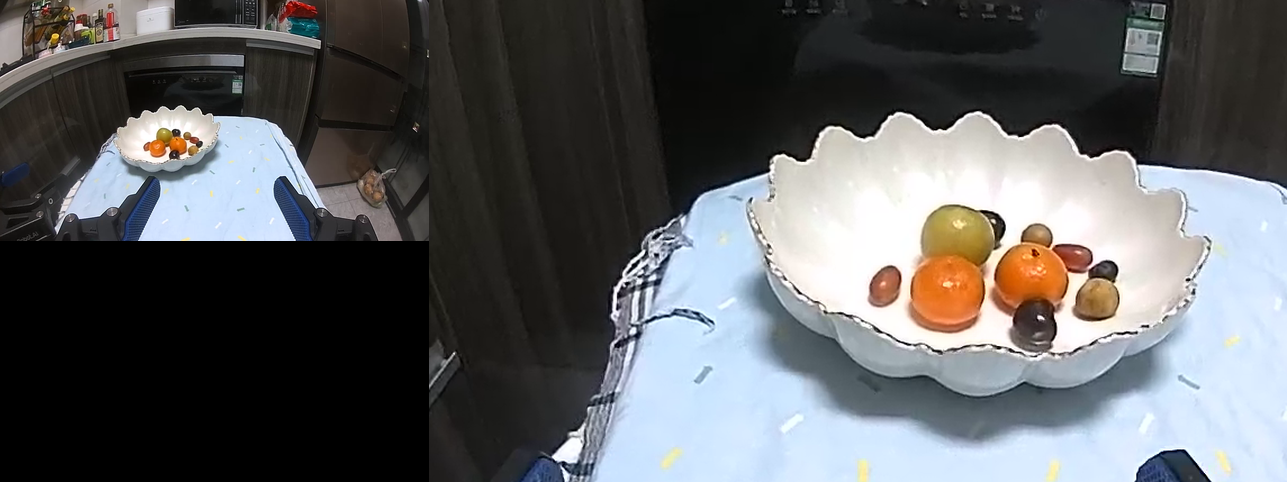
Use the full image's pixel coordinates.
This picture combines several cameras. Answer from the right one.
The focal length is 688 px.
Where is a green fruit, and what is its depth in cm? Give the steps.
Position in the image: (957, 233)
Endpoints: (922, 229), (995, 238)
Size in pixels = sqrt((995 - 922)^2 + (238 - 229)^2) = 74 px
Actual size: about 4.7 cm
Distance = focal length * actual size / size in pixels = 688 * 4.7 / 74 = 43.7 cm
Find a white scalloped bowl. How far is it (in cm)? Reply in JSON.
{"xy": [1128, 214], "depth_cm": 45.8}
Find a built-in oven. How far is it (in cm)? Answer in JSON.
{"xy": [904, 35], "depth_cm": 71.2}
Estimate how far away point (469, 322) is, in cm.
52.1
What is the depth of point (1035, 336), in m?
0.387
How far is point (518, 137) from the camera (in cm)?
58.0
